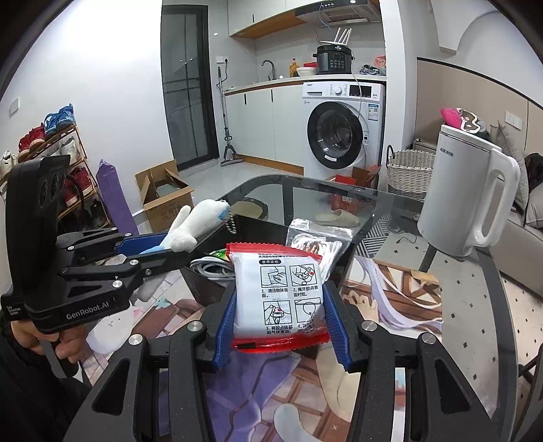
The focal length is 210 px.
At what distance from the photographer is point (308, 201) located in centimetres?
62.9

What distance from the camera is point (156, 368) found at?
0.061 m

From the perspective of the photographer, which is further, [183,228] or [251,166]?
[251,166]

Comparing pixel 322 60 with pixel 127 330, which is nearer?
pixel 127 330

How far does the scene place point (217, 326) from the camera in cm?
7.8

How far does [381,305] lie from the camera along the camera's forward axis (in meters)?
0.239

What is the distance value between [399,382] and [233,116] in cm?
249.3

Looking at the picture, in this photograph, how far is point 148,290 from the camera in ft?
0.459

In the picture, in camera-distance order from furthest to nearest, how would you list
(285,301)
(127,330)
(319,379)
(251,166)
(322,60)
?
(251,166)
(322,60)
(127,330)
(319,379)
(285,301)

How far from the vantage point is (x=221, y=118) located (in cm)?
207.8

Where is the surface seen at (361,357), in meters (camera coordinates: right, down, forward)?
(0.030, 0.045, 0.064)

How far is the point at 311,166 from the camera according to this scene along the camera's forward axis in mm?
1593

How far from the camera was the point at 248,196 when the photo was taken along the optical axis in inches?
24.01

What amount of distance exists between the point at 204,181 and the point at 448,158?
2.033m

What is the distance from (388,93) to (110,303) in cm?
145.3

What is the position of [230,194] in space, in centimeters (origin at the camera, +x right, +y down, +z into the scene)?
(-14.1, -11.4, 55.8)

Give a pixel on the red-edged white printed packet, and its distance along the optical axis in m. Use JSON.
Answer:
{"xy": [278, 299], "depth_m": 0.104}

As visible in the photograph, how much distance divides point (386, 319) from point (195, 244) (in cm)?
23.2
